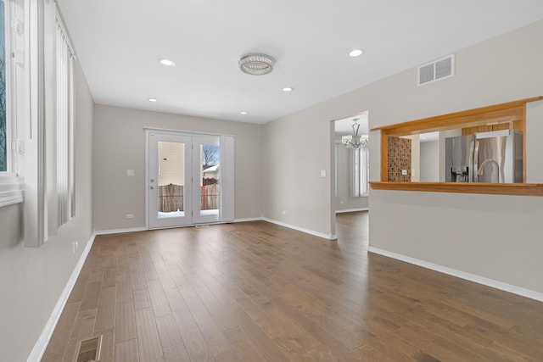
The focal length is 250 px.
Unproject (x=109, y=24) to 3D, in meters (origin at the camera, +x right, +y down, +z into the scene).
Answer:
(-1.57, -1.51, 2.45)

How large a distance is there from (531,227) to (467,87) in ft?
5.19

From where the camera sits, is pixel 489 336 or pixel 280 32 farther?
pixel 280 32

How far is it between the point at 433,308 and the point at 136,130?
5.79m

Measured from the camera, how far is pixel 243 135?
6.71 m

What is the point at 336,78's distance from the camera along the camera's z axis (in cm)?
377

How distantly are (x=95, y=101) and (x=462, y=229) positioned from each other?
628 centimetres

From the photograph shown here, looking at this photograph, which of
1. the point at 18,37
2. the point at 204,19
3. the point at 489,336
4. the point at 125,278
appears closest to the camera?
the point at 18,37

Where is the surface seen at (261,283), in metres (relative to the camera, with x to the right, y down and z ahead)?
(-0.11, 1.11, 2.74)

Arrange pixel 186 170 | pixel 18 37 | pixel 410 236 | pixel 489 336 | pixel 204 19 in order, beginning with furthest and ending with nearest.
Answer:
1. pixel 186 170
2. pixel 410 236
3. pixel 204 19
4. pixel 489 336
5. pixel 18 37

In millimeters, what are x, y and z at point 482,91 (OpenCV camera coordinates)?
(2282, -973, 2754)

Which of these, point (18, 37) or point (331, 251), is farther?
point (331, 251)

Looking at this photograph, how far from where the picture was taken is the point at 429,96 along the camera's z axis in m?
3.20

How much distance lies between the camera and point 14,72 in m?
1.41

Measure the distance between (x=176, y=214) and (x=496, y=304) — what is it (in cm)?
555

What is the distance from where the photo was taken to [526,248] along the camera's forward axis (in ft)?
8.02

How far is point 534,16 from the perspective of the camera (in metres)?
2.32

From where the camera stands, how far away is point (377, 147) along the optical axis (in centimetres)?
380

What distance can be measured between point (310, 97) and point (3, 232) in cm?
440

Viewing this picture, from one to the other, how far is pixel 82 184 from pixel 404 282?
4.21 meters

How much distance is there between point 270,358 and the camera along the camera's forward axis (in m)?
1.60

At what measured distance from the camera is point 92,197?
4.73 m

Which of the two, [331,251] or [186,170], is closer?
[331,251]
